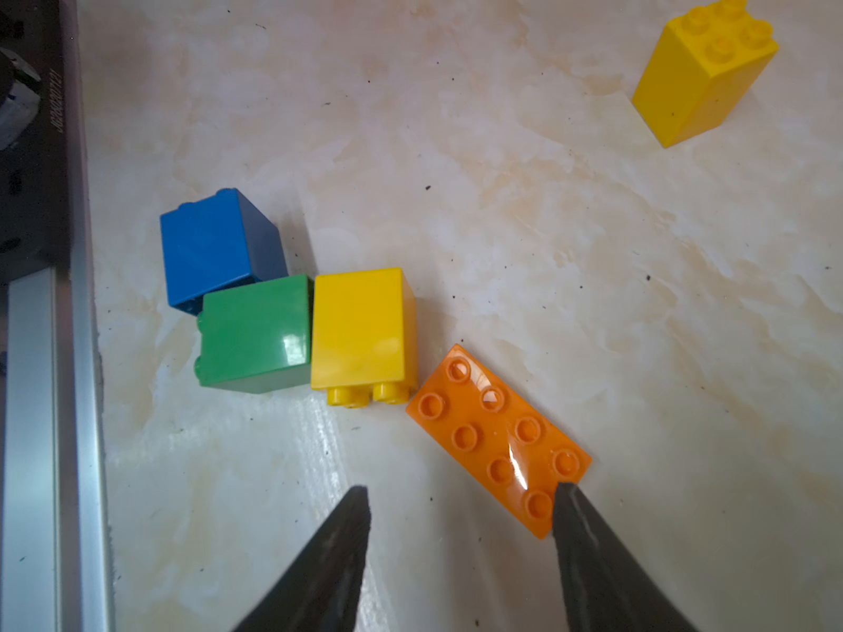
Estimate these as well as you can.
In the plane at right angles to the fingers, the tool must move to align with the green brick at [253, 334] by 7.3 centimetres left and 2.4 centimetres up.
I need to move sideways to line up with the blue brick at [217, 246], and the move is 9.4 centimetres left.
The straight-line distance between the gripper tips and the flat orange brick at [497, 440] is 3.7 centimetres.
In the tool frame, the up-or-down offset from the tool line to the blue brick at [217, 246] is 4.6 centimetres up.
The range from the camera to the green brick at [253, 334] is 12.4 centimetres.
